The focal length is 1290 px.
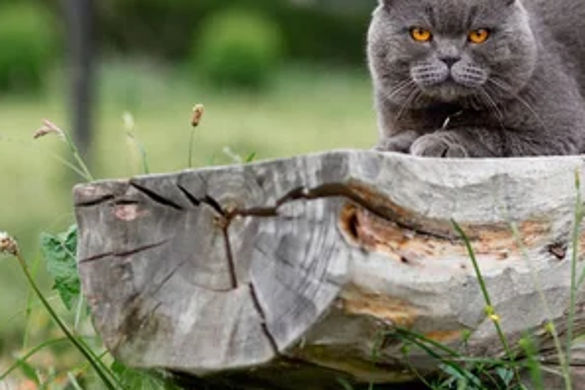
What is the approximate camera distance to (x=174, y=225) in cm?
225

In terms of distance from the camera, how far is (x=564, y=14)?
10.2 ft

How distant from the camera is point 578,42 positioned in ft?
10.1

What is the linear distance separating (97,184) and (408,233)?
57cm

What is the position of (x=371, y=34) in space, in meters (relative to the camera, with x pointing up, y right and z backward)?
(0.36, 0.18, -2.91)

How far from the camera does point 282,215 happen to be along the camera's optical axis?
2.07 metres

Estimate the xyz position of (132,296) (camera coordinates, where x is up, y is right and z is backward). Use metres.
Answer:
(-0.18, -0.28, -2.28)

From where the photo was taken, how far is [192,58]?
21293mm

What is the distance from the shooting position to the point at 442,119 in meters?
2.90

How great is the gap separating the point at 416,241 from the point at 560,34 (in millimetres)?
1132

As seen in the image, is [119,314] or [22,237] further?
[22,237]

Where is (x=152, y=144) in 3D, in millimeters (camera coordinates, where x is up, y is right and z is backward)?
(417, -1151, -10733)

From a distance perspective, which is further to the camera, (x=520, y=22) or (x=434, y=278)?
(x=520, y=22)

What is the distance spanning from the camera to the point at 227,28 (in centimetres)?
1866

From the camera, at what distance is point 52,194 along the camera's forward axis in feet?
25.8

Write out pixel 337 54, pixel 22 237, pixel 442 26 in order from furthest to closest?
pixel 337 54 > pixel 22 237 > pixel 442 26

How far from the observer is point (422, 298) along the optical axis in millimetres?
2106

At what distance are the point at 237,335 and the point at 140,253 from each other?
272mm

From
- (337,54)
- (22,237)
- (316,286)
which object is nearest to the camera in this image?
(316,286)

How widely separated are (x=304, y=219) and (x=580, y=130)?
3.63 feet

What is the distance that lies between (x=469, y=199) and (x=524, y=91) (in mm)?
721

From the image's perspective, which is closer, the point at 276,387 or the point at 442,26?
the point at 276,387

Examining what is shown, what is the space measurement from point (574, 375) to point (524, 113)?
64cm
